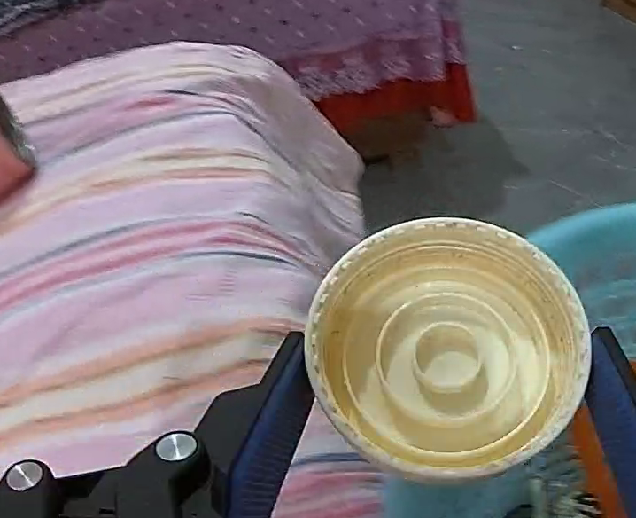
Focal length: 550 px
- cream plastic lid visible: Yes.
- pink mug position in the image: No pink mug in this image.
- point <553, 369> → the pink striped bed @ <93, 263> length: 19.7 cm.
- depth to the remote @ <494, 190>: Not in frame.
